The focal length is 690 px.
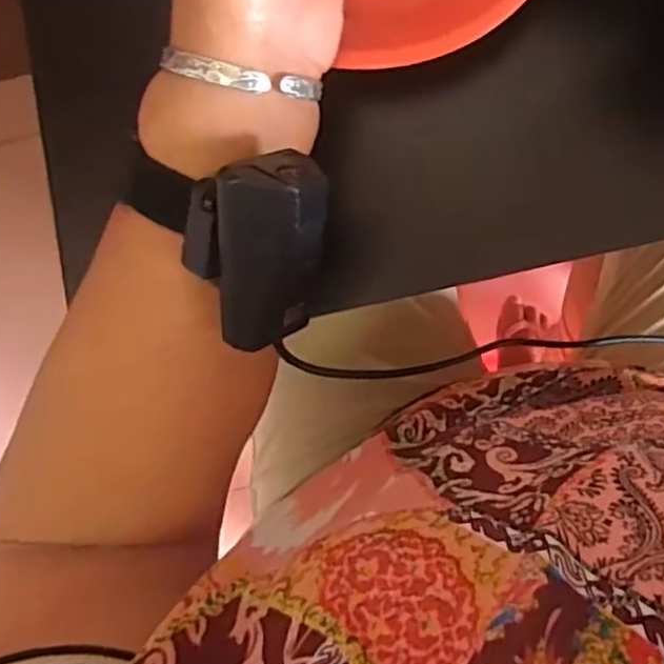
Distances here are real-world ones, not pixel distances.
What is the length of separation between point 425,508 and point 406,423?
0.095 meters

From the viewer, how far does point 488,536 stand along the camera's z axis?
0.835 feet

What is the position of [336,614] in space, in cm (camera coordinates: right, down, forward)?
(0.5, 8.8, 24.3)

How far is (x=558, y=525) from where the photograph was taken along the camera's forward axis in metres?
0.242

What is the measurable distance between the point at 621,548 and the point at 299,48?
21.0 centimetres

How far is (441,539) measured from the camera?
0.847 feet

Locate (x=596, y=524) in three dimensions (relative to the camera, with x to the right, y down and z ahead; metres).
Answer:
(0.094, 0.066, 0.241)

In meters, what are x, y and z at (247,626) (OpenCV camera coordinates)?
(-0.025, 0.100, 0.272)

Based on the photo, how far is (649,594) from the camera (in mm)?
215

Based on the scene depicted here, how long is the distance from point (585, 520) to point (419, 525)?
0.061m

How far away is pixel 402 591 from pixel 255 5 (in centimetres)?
20.5

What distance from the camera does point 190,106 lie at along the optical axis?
0.243 m

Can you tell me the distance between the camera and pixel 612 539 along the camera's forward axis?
9.27 inches

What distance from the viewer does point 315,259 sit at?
0.247 metres

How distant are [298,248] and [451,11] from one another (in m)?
0.157

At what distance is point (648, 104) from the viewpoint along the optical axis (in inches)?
13.74

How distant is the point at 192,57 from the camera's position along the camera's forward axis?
0.780ft
